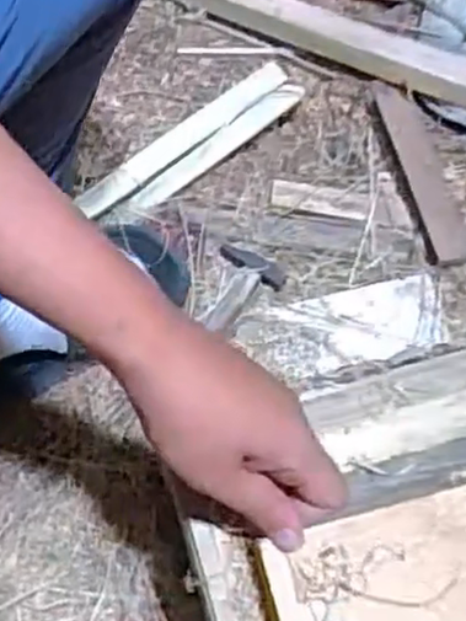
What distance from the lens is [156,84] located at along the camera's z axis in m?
0.85

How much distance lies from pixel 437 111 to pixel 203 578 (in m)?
0.56

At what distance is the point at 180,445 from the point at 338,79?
0.58 m

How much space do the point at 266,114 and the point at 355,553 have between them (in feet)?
1.69

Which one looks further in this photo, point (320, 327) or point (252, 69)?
point (252, 69)

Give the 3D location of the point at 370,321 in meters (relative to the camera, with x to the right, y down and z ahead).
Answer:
(0.124, 0.006, 0.784)

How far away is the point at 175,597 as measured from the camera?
2.116 feet

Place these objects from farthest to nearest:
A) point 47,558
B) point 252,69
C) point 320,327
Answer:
point 252,69, point 320,327, point 47,558

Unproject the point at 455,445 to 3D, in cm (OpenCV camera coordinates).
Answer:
(12.6, 7.5, 51.4)

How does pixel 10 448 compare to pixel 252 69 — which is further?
pixel 252 69

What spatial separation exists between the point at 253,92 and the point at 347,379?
43.4 cm

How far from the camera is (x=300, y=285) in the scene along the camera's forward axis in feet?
2.63

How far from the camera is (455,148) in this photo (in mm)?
841

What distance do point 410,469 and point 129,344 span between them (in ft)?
0.70

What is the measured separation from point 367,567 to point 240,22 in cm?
62.6

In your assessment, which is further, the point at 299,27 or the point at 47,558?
the point at 299,27

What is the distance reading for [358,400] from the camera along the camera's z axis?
0.52m

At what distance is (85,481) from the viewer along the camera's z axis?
703mm

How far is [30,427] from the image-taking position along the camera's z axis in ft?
2.44

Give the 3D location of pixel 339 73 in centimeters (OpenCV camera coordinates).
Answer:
(11.4, -25.5, 86.1)

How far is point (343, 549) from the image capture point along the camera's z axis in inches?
17.73

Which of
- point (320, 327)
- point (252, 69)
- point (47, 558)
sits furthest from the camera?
point (252, 69)

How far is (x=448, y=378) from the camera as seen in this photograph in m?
0.52
